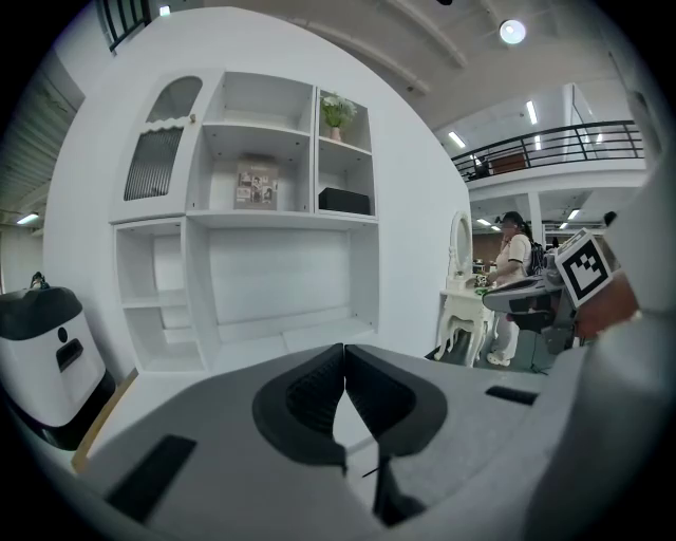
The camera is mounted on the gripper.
Q: Roughly how far is point (319, 266) from point (396, 403) in the actual scene? I need it in inches.
A: 29.7 inches
Q: camera to point (217, 263) distance pls
I need it in inches.
A: 22.9 inches
Q: Determine the additional camera distance of point (436, 135) over point (251, 261). I need it in inches.
A: 111.4 inches
Q: For point (321, 387) and point (338, 197), whose distance to the camera is larger?
A: Point (338, 197)
Q: how far away is point (396, 403) from the camera in this shot
I need it in inches.
A: 2.4 inches
